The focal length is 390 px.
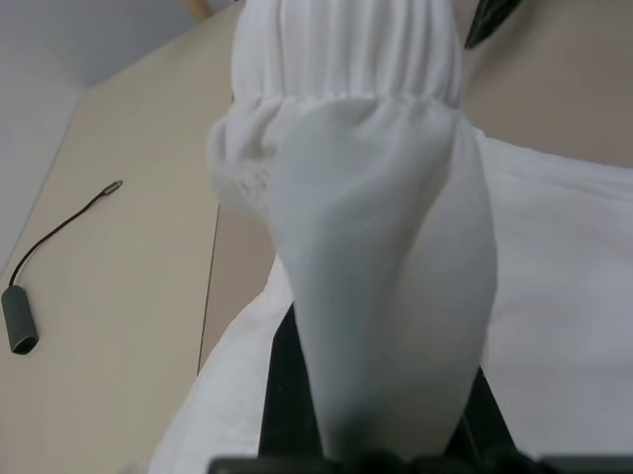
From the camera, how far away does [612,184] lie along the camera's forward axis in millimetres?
217

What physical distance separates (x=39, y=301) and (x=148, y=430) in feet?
0.884

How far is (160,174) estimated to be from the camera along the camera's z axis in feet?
1.525

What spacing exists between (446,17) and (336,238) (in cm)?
4.7

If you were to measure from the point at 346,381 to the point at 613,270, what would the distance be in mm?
199

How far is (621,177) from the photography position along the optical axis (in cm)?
21.6

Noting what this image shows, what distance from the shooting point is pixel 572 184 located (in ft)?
0.745

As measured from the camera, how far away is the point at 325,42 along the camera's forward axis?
0.226 ft

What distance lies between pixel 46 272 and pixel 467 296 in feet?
1.801

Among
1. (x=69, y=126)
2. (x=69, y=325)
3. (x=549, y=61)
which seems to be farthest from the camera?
(x=69, y=126)

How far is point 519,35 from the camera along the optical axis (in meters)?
0.306

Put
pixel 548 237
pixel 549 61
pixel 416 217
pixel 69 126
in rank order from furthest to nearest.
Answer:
pixel 69 126 > pixel 549 61 > pixel 548 237 > pixel 416 217

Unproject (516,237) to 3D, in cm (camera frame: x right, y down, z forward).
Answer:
(11.8, -0.1, 22.7)

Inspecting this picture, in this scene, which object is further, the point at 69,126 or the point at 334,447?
the point at 69,126

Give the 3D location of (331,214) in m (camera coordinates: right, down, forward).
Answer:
(0.003, -0.004, 0.061)

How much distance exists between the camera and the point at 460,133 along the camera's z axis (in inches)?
2.73

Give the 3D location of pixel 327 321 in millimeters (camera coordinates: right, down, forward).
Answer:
(2, 13, 63)

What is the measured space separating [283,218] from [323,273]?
0.037ft

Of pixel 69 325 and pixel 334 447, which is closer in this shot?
pixel 334 447

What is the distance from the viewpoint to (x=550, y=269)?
0.211 metres

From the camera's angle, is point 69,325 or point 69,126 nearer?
point 69,325

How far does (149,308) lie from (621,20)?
1.429 ft

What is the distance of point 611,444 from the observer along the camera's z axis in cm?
16.7
